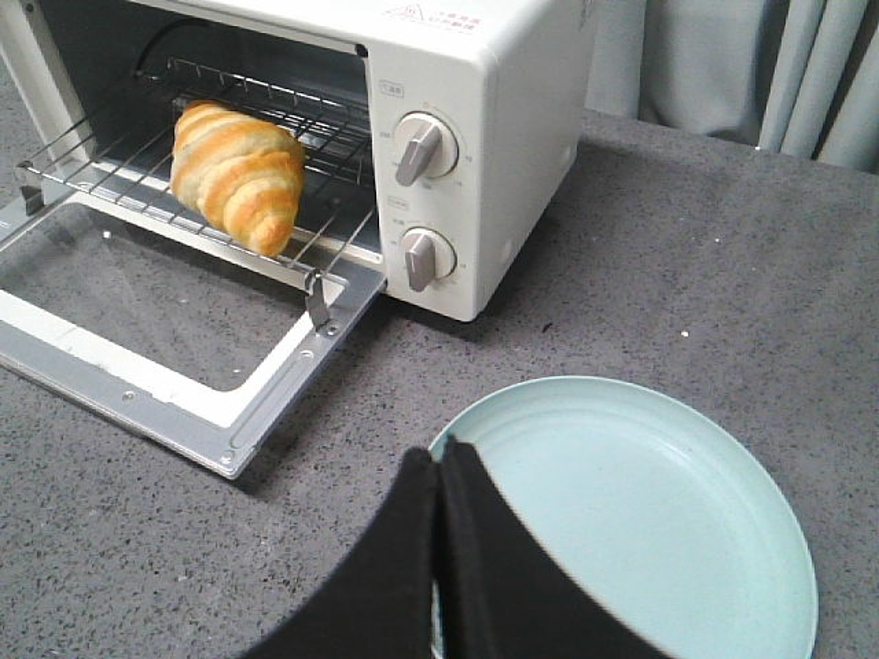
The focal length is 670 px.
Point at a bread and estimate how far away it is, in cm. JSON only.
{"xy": [239, 173], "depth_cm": 39.5}
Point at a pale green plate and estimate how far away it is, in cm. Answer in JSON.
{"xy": [647, 522], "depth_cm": 35.9}
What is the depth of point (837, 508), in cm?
37.0
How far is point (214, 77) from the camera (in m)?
0.60
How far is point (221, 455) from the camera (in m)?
0.36
